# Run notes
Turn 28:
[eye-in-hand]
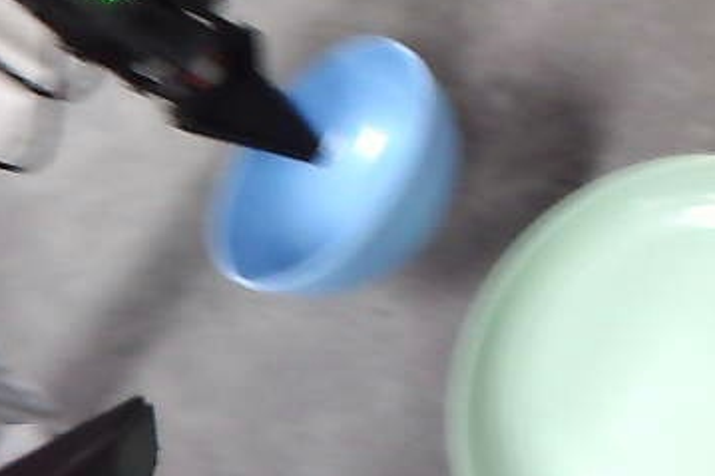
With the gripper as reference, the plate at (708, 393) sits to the right.
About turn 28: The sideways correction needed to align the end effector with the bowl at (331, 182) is eight centimetres left.
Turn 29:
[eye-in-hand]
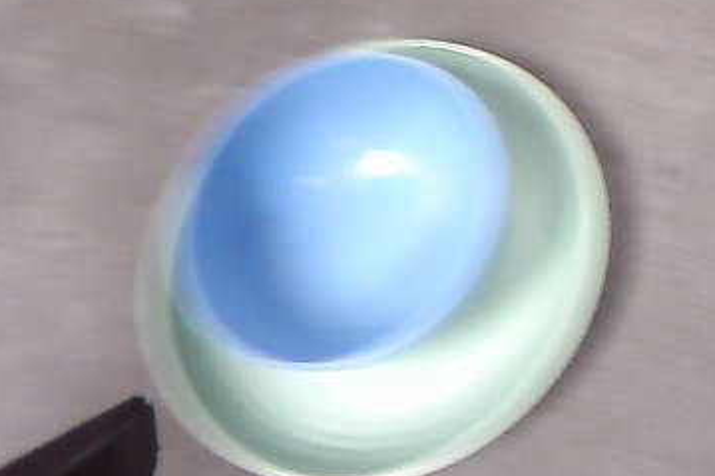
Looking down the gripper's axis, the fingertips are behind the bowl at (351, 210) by twenty-eight centimetres.
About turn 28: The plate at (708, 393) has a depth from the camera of thirty-seven centimetres.
